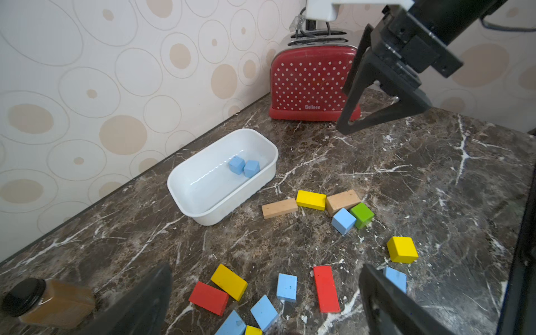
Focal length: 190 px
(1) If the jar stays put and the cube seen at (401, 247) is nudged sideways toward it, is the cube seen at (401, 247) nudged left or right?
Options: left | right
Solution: left
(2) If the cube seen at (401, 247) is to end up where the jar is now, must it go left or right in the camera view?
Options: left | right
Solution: left
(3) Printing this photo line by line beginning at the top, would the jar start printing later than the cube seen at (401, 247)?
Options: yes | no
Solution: yes
